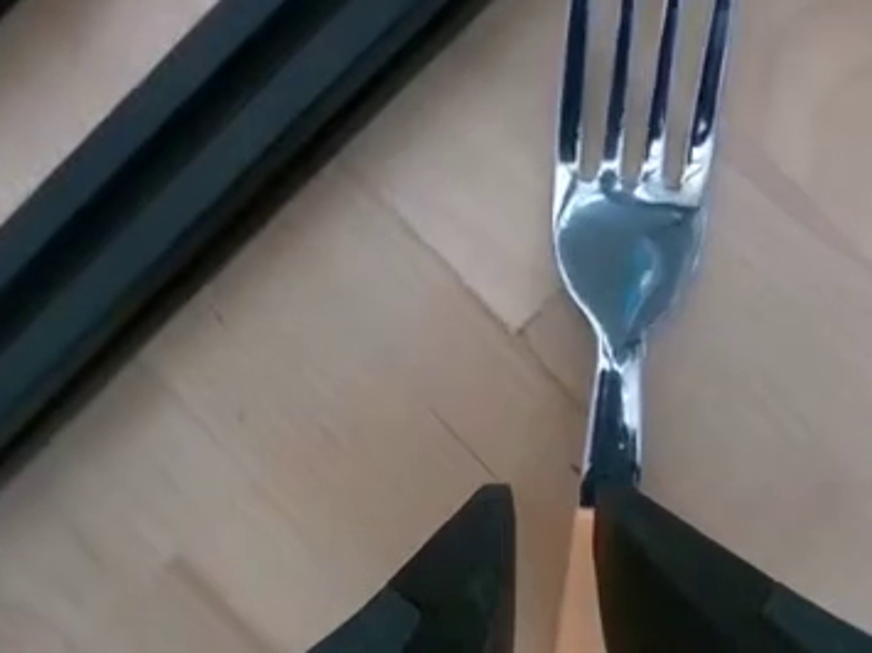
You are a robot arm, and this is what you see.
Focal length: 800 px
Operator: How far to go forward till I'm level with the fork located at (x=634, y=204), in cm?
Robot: Close to 2.6 cm.
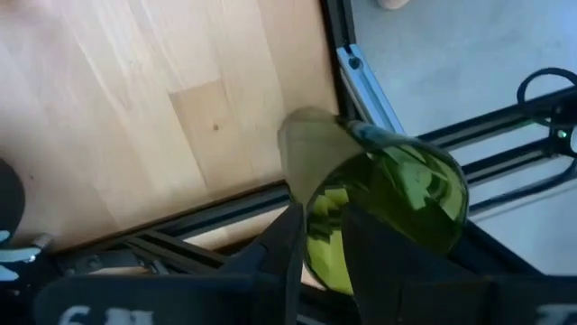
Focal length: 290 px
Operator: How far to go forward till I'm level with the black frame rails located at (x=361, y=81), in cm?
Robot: Close to 17.0 cm.
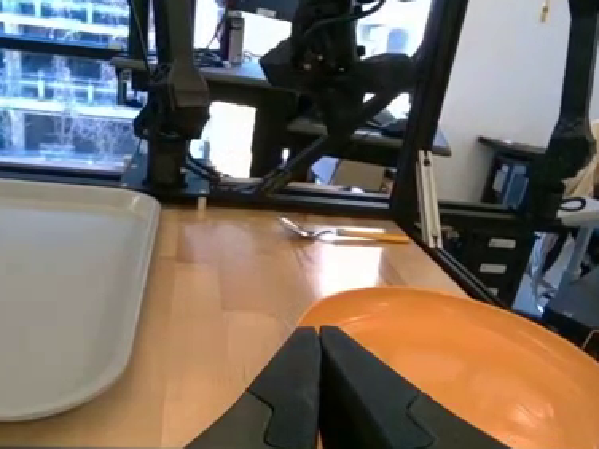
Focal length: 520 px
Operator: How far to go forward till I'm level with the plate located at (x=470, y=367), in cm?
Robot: Close to 27.1 cm.
